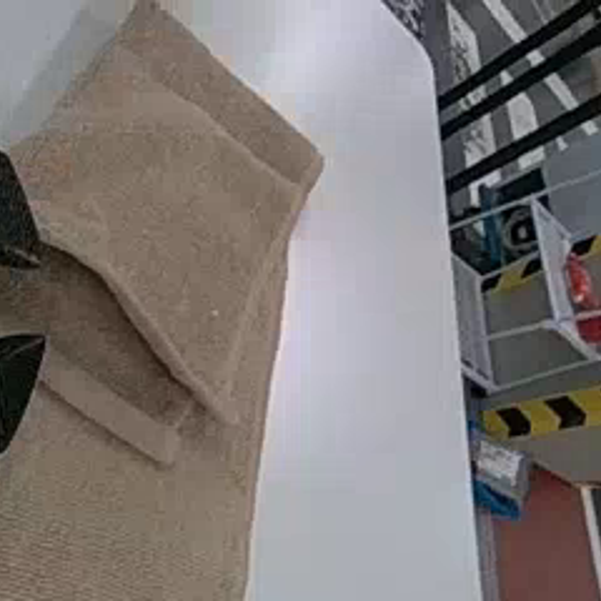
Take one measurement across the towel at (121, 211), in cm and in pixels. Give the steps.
Physical size ≈ 15.1 cm
Edge pixels: (31, 139), (250, 314)
Apparent size = √((250 − 31)² + (314 − 139)²) = 280 px
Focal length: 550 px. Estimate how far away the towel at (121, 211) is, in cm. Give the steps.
Depth = focal length × physical size / apparent size = 550 × 15.1 / 280 = 29.7 cm
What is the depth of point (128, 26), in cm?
34.5
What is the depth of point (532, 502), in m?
2.213
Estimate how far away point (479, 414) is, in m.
2.198
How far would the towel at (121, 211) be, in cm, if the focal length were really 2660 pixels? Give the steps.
Depth = focal length × physical size / apparent size = 2660 × 15.1 / 280 = 143.4 cm
